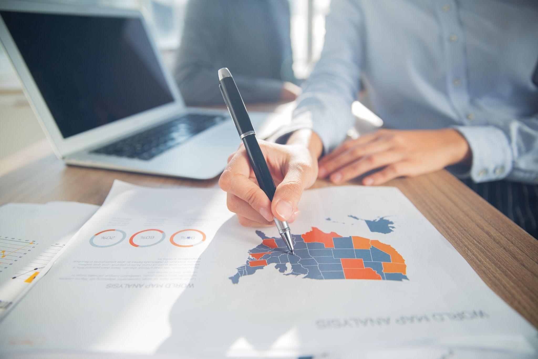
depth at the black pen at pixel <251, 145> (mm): 263
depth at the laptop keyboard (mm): 415
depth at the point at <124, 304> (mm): 196
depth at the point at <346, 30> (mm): 511
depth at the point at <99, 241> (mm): 245
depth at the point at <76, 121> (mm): 375
